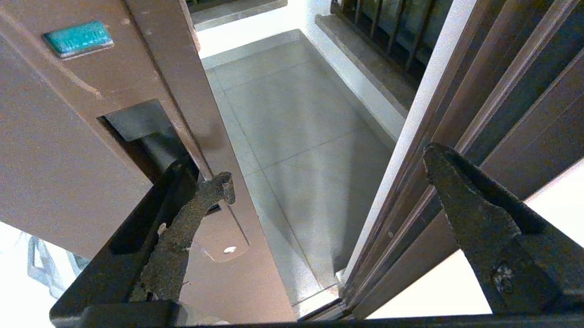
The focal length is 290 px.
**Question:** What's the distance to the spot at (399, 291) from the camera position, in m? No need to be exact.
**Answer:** It's roughly 0.60m from the lens.

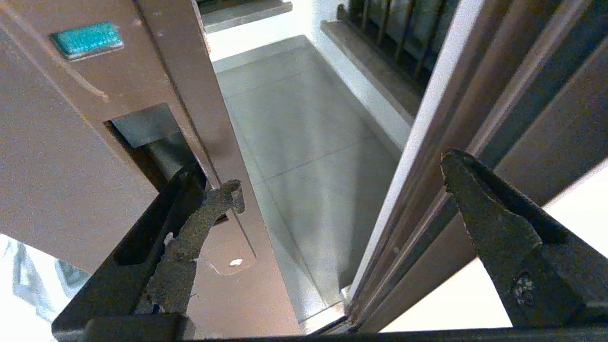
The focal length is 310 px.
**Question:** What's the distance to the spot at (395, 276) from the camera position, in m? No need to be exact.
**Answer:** It's roughly 0.57m from the lens.

